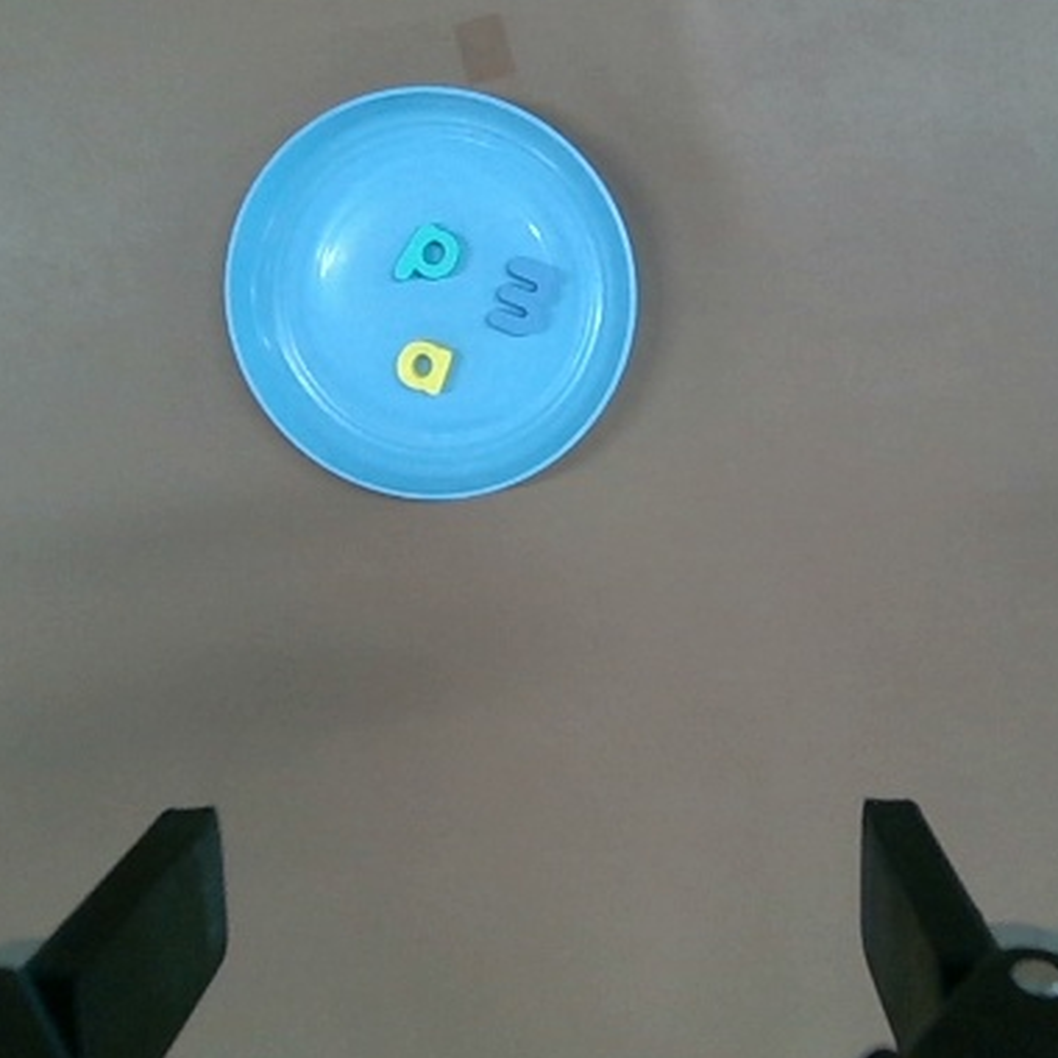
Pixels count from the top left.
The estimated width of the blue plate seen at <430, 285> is 19.7 centimetres.
